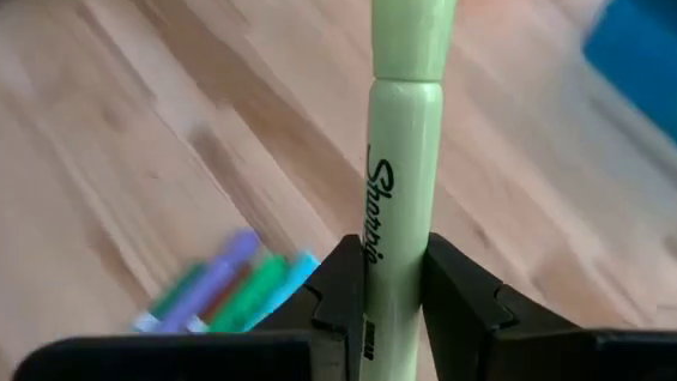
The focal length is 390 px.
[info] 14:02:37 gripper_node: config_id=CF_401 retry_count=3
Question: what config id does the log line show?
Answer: it's CF_401

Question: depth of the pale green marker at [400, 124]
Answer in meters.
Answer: 0.080

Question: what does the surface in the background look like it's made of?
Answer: it looks like it's made of wood.

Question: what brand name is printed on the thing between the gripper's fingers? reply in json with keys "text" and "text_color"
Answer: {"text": "Sharpie", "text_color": "black"}

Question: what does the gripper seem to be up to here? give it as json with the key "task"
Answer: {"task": "picking up or holding a marker"}

